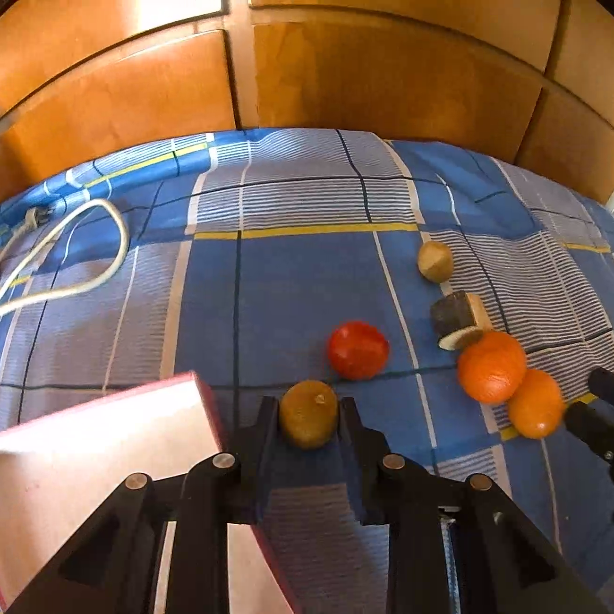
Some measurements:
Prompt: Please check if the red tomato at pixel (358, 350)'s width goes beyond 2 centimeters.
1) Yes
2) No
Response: 1) Yes

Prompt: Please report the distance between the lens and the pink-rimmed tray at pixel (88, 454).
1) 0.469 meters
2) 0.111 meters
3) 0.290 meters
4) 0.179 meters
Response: 2) 0.111 meters

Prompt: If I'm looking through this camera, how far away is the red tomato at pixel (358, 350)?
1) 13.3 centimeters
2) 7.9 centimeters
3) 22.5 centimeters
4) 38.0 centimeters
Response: 1) 13.3 centimeters

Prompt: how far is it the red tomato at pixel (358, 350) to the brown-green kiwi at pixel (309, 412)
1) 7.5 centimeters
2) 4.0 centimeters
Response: 2) 4.0 centimeters

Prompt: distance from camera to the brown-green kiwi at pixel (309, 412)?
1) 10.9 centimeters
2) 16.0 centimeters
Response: 1) 10.9 centimeters

